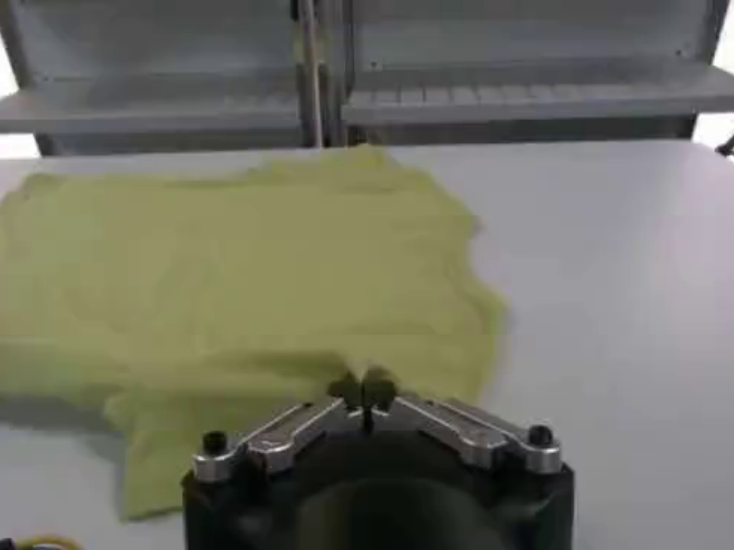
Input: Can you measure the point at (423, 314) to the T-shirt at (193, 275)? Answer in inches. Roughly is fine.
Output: 8
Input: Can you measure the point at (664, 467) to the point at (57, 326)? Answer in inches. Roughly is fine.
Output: 15
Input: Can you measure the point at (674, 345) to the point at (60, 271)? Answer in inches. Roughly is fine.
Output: 19
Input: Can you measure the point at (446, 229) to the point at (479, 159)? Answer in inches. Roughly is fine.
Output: 8
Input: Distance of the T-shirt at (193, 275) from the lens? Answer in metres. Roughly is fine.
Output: 0.41
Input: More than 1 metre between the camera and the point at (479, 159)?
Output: no
